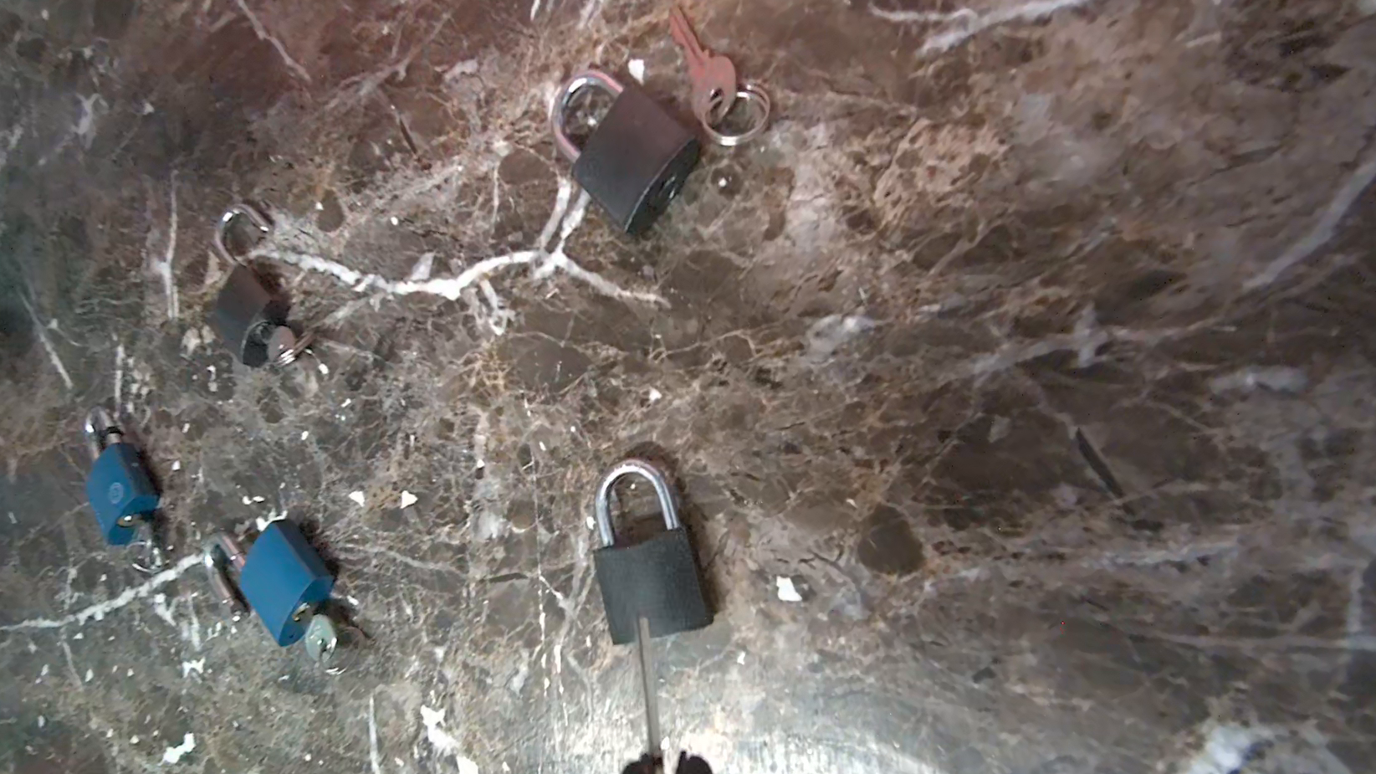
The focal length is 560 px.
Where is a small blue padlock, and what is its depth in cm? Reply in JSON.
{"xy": [121, 489], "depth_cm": 28.4}
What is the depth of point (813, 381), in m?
0.157
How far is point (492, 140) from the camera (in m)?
0.202
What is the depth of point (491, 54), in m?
0.202
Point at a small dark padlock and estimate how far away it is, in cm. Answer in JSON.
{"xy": [634, 162], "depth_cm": 16.5}
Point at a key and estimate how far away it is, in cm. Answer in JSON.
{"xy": [712, 71], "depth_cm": 16.5}
